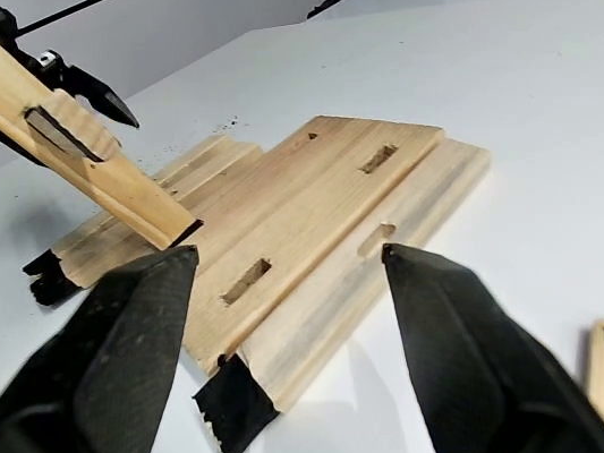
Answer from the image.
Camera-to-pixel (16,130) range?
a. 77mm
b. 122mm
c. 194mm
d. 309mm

c

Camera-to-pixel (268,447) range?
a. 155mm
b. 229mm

a

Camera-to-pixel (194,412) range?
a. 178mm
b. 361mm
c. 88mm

a

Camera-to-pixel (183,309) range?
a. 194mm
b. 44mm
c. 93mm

c

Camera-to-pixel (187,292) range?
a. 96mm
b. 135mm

a

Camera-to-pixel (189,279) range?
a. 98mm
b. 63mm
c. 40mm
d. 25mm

a

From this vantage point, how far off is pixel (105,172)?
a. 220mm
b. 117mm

a

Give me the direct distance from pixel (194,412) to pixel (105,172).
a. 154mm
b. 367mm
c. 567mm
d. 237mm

a

